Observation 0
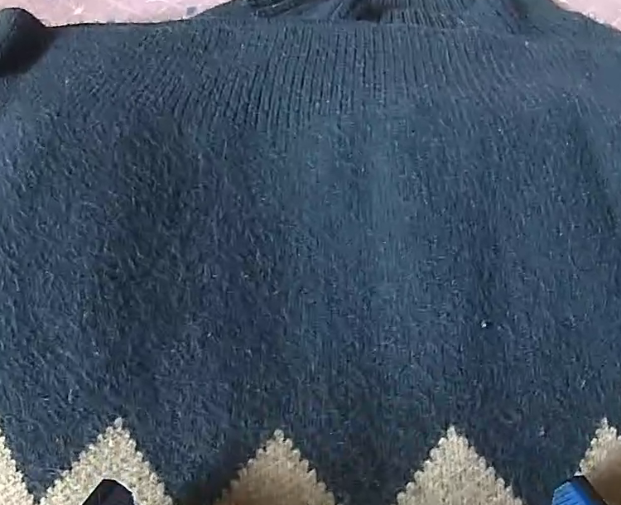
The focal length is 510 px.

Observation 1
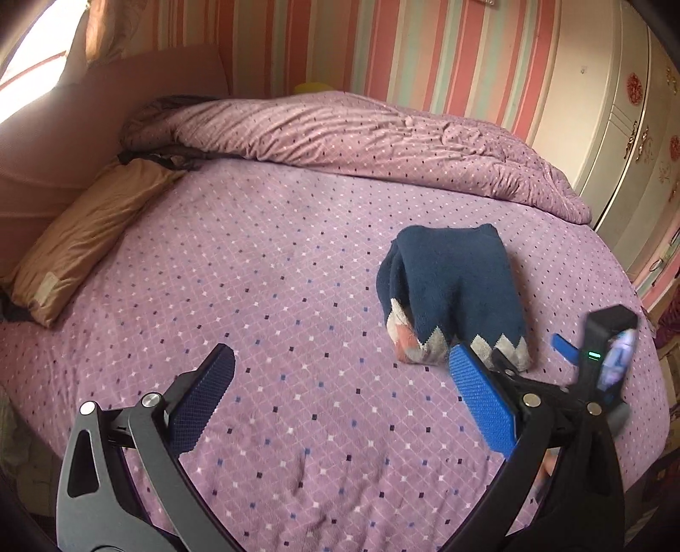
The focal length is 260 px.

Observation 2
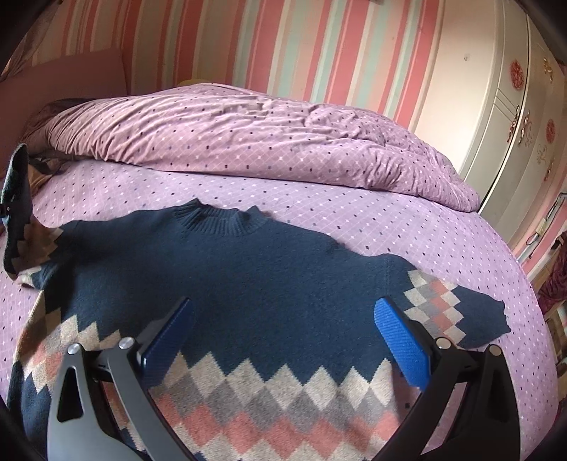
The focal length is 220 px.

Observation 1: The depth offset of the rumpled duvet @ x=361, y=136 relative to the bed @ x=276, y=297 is 31.0cm.
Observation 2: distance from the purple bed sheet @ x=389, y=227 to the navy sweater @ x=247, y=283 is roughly 36.2cm
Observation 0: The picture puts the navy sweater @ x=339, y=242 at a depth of 15.3cm.
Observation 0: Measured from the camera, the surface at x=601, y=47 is 23.2cm away.
